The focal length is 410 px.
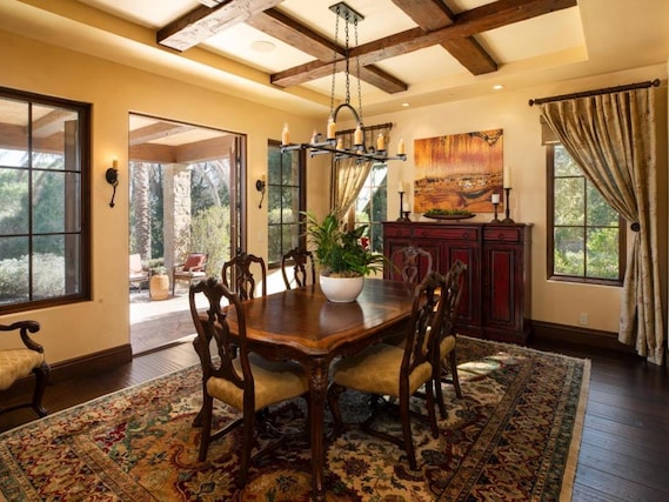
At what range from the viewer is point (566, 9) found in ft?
10.1

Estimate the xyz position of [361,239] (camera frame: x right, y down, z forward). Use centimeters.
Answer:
(20, -9, 300)

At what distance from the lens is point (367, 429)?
2.47 metres

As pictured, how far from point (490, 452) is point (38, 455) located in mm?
2518

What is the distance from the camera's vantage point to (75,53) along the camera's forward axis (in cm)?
340

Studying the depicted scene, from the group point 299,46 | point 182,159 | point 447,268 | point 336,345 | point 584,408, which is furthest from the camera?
point 182,159

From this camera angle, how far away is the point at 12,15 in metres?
2.79

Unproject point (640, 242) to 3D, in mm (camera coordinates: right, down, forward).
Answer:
(2797, -76, 3825)

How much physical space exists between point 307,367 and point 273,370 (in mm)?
392

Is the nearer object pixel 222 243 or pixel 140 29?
pixel 140 29

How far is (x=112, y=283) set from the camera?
3734 millimetres

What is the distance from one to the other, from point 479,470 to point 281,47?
3.60 meters

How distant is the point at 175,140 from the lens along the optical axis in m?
7.45

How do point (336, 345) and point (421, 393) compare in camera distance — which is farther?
point (421, 393)

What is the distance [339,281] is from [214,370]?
100cm

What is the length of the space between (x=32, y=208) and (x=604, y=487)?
4.25m

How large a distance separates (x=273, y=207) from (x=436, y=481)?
153 inches

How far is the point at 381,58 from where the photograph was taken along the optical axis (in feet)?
12.4

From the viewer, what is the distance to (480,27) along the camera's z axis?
10.3ft

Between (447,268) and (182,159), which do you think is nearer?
(447,268)

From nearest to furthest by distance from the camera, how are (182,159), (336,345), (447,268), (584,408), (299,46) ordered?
(336,345) < (584,408) < (299,46) < (447,268) < (182,159)

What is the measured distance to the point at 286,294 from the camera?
3.22 meters

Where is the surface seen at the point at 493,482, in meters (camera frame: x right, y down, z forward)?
(0.78, 1.15, 2.06)
